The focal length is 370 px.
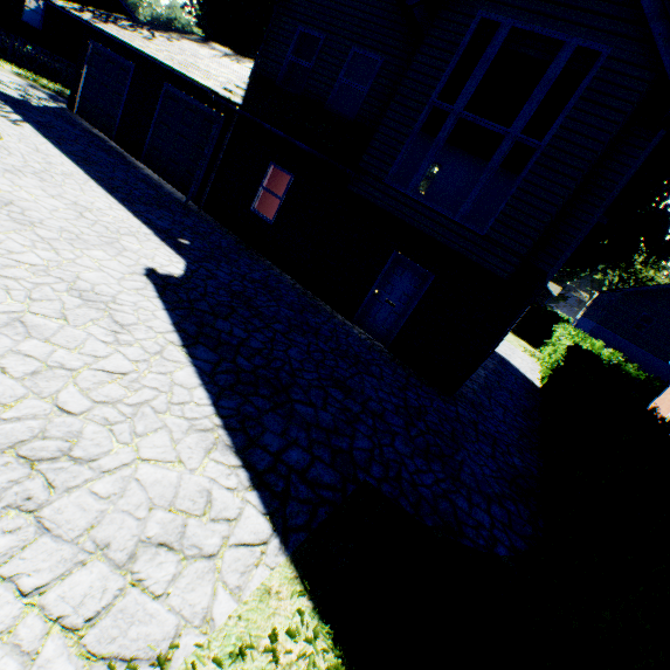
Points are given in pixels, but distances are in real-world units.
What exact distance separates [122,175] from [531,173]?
445 inches

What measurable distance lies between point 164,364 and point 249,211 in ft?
26.7

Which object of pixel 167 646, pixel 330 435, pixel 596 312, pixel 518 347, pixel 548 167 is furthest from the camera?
pixel 596 312

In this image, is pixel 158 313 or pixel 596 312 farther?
pixel 596 312

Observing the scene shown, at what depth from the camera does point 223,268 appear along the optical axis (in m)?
8.98

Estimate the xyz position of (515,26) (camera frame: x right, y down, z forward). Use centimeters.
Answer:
(333, -573, 699)

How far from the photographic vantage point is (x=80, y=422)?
3.50 meters

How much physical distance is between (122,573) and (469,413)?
7.94 m

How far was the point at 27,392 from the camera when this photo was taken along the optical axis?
347 cm

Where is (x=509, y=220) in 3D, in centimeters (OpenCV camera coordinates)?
(334, -221, 731)

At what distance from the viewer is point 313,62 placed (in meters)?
10.2

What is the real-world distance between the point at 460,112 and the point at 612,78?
244 centimetres

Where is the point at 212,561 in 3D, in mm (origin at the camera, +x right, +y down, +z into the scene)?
(-1016, 1868, 3073)

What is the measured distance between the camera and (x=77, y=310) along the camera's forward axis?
486cm

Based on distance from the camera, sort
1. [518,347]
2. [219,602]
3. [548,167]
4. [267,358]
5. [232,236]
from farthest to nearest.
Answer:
[518,347] > [232,236] > [548,167] > [267,358] > [219,602]

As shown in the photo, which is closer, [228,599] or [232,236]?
[228,599]

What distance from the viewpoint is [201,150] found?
495 inches

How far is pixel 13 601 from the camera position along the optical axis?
2.25 m

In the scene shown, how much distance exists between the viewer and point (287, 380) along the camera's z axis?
6.08 m

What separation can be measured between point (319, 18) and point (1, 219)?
30.9 feet

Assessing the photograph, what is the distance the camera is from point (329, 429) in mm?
5525

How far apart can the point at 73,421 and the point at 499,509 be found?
6.04 meters

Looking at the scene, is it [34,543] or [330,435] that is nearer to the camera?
[34,543]
